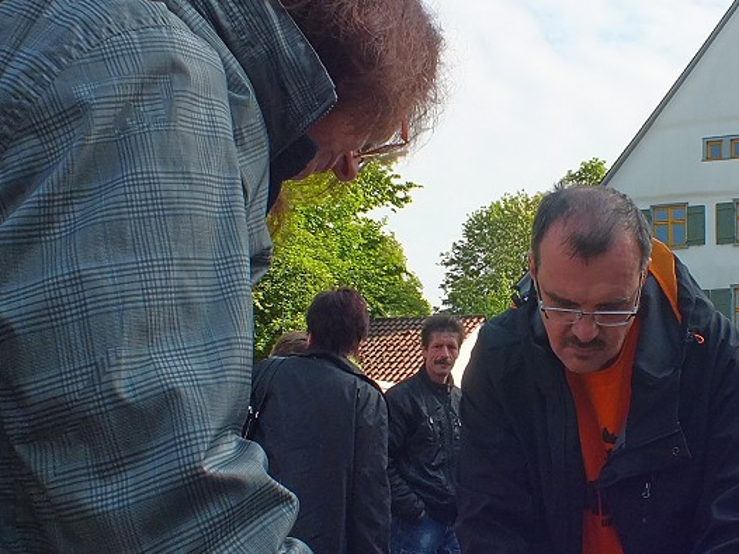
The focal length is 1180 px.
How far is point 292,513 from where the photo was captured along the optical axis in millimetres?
1041

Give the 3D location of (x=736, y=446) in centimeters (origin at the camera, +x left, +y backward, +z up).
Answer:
(-71, -222, -33)

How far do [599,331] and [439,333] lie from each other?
171 inches

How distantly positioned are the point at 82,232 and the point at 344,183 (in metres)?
0.69

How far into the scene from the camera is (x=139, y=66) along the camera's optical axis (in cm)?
105

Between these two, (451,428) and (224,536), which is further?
(451,428)

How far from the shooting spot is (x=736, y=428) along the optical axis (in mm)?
2227

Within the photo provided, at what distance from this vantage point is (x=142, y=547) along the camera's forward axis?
37.8 inches

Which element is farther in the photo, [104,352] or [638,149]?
[638,149]

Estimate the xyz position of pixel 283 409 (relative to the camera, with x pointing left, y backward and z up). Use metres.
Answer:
(0.37, -5.21, -0.58)

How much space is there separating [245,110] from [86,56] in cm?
18

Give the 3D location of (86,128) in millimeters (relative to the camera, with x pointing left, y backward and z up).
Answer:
(232, -1009, 122)

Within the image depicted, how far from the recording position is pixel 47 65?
3.43ft

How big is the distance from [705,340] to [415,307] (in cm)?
5453

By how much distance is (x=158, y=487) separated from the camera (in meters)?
0.96

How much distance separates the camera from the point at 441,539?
6.33 metres

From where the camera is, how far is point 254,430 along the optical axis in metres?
5.30

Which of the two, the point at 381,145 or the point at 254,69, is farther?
the point at 381,145

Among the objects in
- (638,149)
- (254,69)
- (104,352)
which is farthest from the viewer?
(638,149)

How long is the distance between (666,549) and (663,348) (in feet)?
1.32

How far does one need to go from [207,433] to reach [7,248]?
22 centimetres

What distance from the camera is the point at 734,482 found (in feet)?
7.21

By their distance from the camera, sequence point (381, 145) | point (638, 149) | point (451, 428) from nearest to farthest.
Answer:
point (381, 145)
point (451, 428)
point (638, 149)
